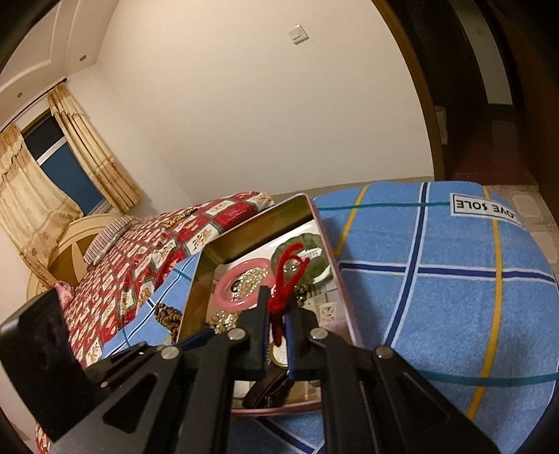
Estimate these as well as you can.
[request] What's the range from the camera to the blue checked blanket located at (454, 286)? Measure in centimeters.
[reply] Around 11.2 centimeters.
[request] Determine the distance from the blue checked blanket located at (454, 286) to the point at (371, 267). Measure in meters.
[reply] I get 0.078 meters.
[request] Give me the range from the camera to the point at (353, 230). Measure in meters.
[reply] I'd say 0.213 meters.
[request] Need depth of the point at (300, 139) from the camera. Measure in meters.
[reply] Its depth is about 1.189 meters.
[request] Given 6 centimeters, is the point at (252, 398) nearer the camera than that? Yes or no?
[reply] no
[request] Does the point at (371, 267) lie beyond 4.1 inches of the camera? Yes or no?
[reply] yes
